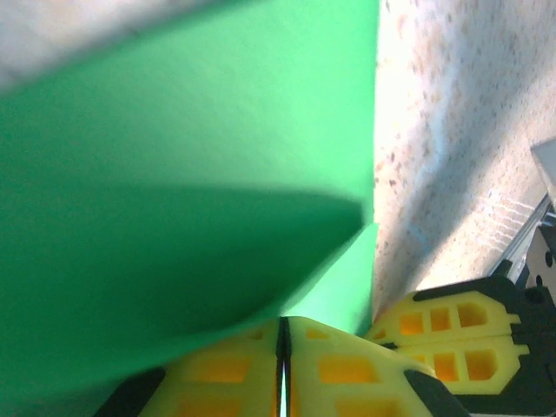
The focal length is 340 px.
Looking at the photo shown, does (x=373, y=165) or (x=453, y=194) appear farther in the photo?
(x=453, y=194)

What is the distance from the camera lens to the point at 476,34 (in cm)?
10.9

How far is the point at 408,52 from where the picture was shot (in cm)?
8.6

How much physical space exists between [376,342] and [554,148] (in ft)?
0.315

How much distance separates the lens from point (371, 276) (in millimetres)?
126

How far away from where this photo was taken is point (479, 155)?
6.53 inches

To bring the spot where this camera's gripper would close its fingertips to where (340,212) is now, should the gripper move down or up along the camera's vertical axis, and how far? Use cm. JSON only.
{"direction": "up", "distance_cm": 3.3}

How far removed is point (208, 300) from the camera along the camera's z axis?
2.77 inches

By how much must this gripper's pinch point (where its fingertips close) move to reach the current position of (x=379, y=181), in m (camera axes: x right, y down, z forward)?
(0.029, -0.042, 0.010)

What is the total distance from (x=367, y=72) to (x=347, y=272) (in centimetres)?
6.1

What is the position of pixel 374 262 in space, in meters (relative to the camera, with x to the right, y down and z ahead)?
(0.036, 0.020, 0.126)

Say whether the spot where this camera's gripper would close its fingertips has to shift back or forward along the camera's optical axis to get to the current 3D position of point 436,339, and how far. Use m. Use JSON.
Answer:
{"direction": "forward", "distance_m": 0.037}

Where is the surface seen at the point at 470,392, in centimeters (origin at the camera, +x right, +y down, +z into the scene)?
(6.4, 6.2, 11.2)

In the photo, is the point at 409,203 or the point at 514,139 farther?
the point at 514,139

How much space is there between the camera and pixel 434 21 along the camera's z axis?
0.290ft

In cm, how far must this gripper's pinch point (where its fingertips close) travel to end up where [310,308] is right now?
1.4

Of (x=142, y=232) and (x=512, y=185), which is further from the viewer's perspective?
(x=512, y=185)

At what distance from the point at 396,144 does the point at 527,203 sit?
354 millimetres

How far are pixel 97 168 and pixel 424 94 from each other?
92mm

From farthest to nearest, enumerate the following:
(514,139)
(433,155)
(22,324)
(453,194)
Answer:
(514,139) → (453,194) → (433,155) → (22,324)

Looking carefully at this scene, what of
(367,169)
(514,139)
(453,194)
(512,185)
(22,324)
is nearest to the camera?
(22,324)

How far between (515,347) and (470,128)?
0.085m

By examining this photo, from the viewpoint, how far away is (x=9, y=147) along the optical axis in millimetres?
37

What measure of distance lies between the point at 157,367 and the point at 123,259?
0.93 inches

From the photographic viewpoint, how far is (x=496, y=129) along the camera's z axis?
16.9 cm

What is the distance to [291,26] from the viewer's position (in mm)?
57

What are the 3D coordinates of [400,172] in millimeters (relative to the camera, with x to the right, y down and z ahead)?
(40, -12, 111)
